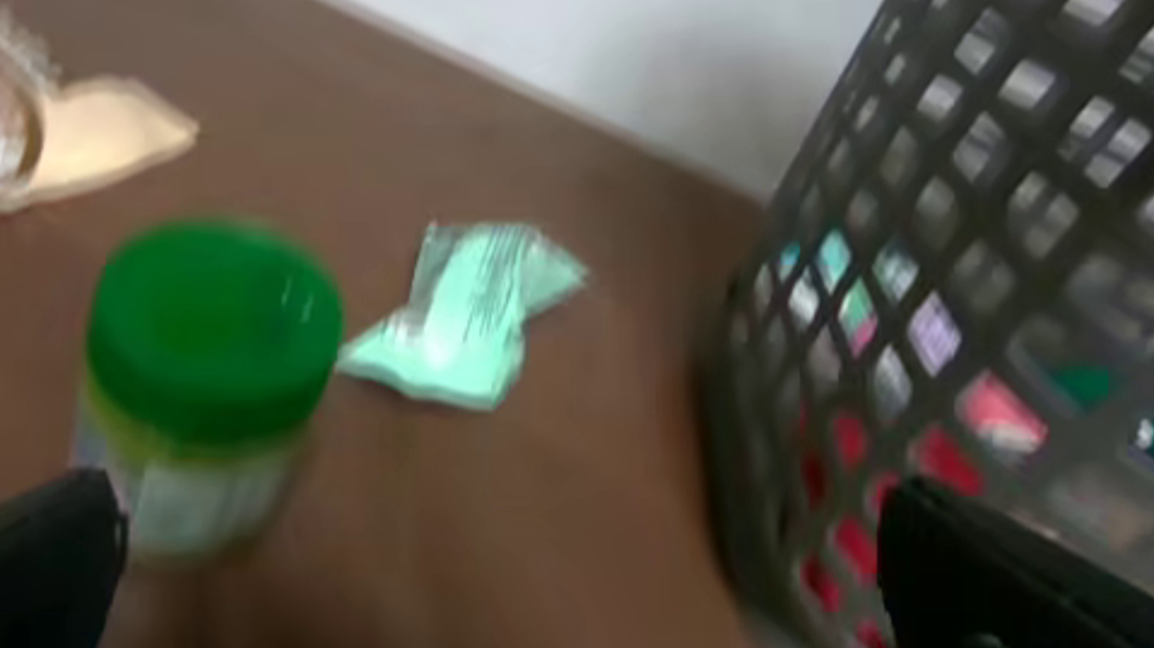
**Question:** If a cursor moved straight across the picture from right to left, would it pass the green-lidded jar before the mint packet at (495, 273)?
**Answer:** No.

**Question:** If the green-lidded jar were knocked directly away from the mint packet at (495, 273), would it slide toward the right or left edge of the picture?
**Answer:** Left.

